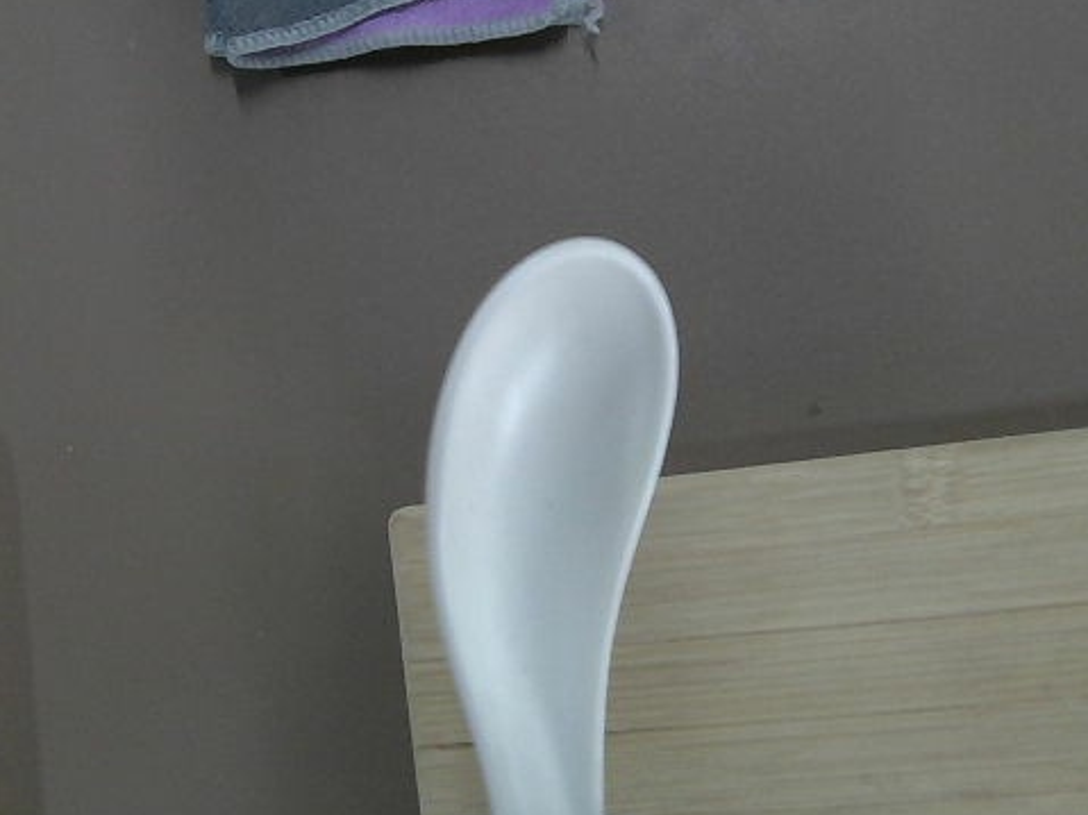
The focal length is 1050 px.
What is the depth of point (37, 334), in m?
0.33
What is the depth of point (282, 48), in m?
0.32
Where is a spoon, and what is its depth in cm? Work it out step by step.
Location: (553, 418)
Edge pixels: (430, 530), (630, 561)
Size in the image = √((630 − 430)² + (561 − 530)²) = 202 px
Physical size ≈ 3.2 cm
Depth = focal length × physical size / size in the image = 1050 × 3.2 / 202 = 16.6 cm
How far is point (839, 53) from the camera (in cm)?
29.9
